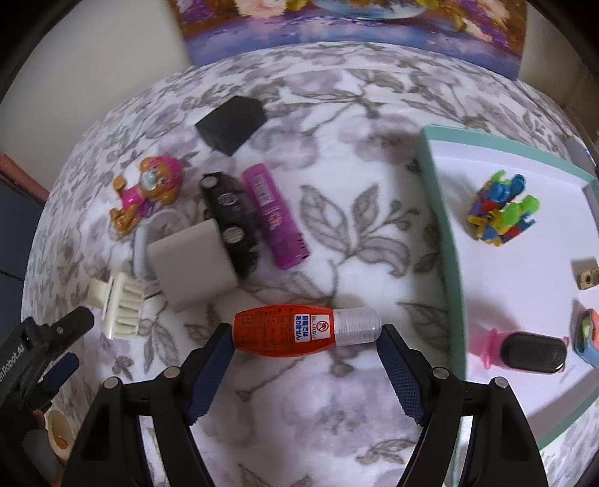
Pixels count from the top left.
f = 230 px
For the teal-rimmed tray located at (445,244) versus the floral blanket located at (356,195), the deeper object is the floral blanket.
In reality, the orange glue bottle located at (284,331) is 24 mm wide.
